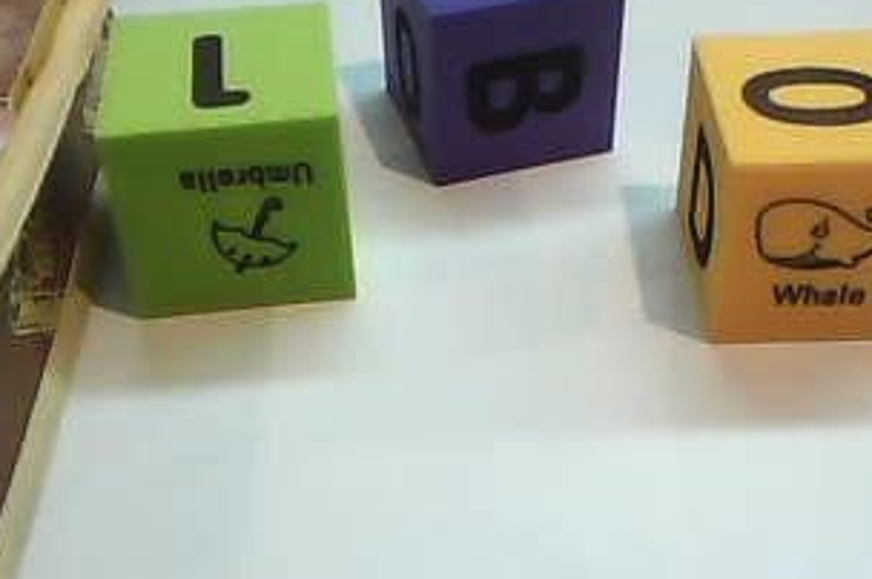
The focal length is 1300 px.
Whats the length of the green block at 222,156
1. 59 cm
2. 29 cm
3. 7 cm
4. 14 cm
3

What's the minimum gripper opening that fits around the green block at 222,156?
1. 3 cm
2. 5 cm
2

